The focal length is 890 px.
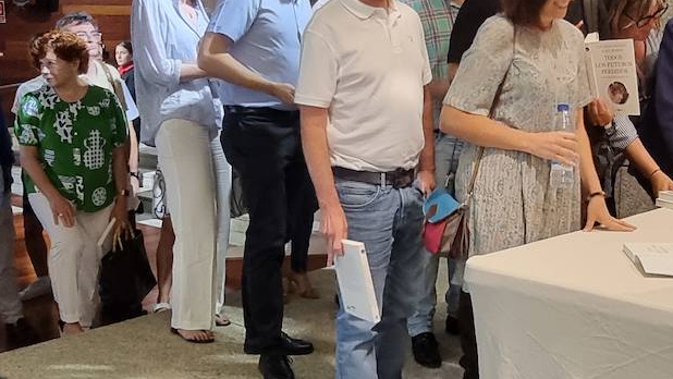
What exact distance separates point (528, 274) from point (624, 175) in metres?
2.23

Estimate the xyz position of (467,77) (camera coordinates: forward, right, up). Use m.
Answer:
(2.18, 0.33, 0.27)

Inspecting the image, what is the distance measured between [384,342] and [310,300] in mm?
1583

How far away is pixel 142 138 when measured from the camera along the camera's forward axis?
3.80 metres

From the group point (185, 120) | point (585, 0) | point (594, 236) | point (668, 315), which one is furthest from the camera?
point (185, 120)

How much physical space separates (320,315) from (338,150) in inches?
65.3

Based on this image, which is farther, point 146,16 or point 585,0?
point 146,16

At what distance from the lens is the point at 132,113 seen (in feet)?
15.2

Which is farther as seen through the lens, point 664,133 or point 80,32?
point 80,32

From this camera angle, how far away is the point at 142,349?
3543 millimetres

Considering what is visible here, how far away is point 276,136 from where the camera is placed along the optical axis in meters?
3.11

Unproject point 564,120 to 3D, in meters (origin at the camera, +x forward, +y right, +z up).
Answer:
(2.22, 0.58, 0.17)

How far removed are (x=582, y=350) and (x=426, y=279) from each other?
36.2 inches

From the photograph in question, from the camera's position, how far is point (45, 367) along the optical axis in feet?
11.2

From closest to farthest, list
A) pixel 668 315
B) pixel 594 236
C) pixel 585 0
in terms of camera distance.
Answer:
pixel 668 315 < pixel 594 236 < pixel 585 0

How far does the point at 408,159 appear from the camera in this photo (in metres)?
2.41

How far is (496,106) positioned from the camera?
221cm

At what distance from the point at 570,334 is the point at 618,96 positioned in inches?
43.7

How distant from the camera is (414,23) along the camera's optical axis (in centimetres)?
244

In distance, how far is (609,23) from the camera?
289cm

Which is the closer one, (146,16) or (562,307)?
(562,307)

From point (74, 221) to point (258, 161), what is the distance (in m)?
0.96

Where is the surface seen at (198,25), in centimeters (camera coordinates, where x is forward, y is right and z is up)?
(363, -55, 66)
